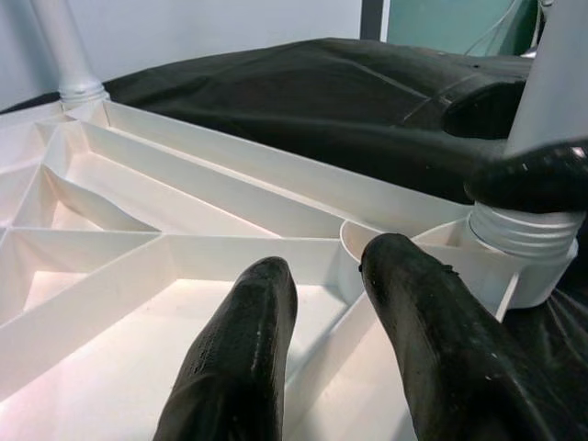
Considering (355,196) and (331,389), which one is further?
(355,196)

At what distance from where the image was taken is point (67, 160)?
32.9 centimetres

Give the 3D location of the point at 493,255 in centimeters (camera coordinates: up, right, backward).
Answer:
(-1.8, 9.2, -17.4)

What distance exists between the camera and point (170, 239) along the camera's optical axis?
202 mm

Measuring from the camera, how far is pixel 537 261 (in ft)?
0.558

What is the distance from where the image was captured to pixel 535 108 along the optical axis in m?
0.148

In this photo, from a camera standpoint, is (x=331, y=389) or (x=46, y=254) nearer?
(x=331, y=389)

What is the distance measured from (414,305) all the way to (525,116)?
0.124 metres

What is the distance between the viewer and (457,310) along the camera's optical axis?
6.5cm

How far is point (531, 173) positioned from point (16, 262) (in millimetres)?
259

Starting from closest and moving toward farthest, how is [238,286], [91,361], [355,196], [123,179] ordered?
[238,286] < [91,361] < [355,196] < [123,179]

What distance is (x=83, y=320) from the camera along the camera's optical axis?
0.572 feet

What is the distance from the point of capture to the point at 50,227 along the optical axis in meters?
0.251

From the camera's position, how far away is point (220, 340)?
6.4 cm

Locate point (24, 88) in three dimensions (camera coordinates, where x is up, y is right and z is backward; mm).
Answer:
(163, -344, -468)

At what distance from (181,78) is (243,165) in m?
0.282

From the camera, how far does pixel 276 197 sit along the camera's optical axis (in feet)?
0.742

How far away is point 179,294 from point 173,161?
121mm

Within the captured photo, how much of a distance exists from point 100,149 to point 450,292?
35.4 centimetres

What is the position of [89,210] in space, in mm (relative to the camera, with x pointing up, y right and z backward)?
(5, -147, -263)

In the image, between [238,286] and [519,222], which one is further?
[519,222]

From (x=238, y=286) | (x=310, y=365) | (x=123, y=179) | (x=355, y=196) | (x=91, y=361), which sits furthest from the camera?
(x=123, y=179)

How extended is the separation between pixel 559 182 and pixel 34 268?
26.9 cm
